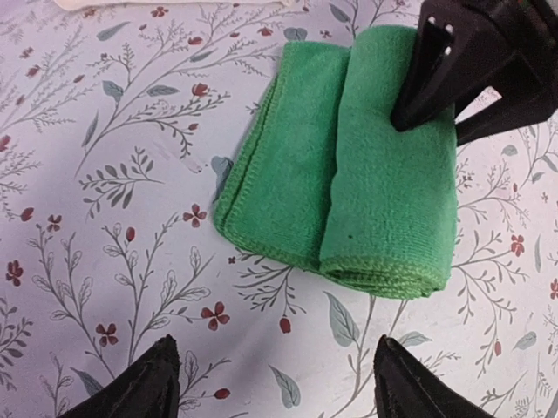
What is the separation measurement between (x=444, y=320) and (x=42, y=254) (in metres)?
0.246

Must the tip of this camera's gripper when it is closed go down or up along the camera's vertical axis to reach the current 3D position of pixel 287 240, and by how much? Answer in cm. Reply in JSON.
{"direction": "up", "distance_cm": 3.4}

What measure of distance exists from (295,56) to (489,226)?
0.182 meters

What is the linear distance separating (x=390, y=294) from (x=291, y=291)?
5.0 cm

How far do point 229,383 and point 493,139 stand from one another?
26.0cm

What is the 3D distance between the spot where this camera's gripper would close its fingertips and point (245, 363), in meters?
0.053

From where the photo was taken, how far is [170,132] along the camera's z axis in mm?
173

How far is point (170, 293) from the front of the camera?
14.3 centimetres

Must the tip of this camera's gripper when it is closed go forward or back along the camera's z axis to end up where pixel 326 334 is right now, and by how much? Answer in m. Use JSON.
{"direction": "forward", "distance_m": 0.050}

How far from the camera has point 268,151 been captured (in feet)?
0.539

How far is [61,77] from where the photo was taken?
0.182 meters

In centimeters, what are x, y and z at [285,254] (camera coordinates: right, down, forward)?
(0.4, 2.5, 14.6)

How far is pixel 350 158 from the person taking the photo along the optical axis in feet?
0.448

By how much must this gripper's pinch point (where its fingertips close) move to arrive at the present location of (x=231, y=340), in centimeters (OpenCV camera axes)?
(-2.3, 1.7, 4.5)

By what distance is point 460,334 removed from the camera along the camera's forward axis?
0.148 meters

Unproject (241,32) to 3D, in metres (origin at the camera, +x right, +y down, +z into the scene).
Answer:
(-0.028, -0.136, 0.207)

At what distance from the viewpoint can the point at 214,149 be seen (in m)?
0.172

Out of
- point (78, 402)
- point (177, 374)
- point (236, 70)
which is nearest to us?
point (177, 374)

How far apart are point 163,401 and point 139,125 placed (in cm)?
15.8

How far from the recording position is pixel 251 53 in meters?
0.200

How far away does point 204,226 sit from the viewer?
0.156m

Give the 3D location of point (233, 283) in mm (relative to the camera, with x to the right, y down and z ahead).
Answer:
(-22, 40, 148)

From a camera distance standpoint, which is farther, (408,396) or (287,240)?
(287,240)

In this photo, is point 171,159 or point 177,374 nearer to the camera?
point 177,374

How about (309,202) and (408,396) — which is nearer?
(408,396)

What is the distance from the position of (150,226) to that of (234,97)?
9.8cm

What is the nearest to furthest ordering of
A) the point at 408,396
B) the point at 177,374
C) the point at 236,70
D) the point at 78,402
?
the point at 408,396 → the point at 177,374 → the point at 78,402 → the point at 236,70
